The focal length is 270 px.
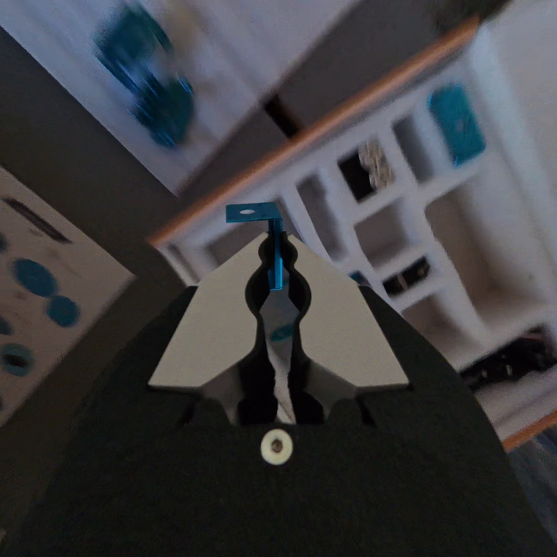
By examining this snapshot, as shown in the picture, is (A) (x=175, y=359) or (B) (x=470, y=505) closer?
(B) (x=470, y=505)

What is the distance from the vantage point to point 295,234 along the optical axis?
0.271 meters

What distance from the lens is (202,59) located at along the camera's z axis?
0.245 meters

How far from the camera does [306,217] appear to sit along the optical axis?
22.2cm

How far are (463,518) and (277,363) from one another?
26.0cm

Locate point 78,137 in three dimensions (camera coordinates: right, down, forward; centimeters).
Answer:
(-20.0, -14.2, 26.0)

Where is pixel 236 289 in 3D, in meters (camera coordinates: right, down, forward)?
(-0.015, 0.004, 0.095)

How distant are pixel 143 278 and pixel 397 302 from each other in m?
0.263

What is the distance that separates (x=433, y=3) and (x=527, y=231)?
3.862 ft

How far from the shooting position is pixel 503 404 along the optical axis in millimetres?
270

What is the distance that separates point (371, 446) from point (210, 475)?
0.029m

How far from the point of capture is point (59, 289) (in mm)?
294

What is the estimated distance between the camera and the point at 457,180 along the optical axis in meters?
0.218

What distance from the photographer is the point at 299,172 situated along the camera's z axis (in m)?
0.212

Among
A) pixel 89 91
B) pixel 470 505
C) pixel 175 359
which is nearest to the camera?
pixel 470 505

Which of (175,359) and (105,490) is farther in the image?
(175,359)

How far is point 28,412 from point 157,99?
1.246ft

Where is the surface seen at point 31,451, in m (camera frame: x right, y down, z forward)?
(-0.297, 0.205, 0.337)

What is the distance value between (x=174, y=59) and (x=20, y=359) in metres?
0.363

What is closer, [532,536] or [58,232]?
[532,536]

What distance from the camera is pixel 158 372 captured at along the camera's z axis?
0.226ft

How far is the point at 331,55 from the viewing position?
0.822ft

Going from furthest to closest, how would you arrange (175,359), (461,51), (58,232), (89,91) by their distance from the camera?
(58,232) > (89,91) > (461,51) > (175,359)
